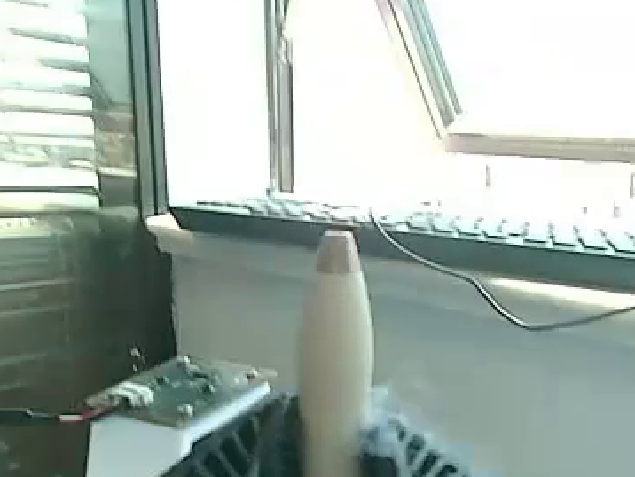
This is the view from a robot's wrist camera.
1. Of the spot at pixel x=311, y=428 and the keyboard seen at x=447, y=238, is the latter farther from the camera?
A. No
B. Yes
B. Yes
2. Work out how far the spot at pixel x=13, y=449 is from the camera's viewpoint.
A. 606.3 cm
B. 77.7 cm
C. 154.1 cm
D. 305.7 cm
B. 77.7 cm
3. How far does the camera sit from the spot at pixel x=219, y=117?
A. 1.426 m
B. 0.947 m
B. 0.947 m
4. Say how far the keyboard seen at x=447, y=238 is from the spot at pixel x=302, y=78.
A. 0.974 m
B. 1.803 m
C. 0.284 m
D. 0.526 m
D. 0.526 m
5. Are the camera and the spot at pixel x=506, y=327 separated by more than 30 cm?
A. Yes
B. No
A. Yes
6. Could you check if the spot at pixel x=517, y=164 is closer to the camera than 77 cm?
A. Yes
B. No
B. No
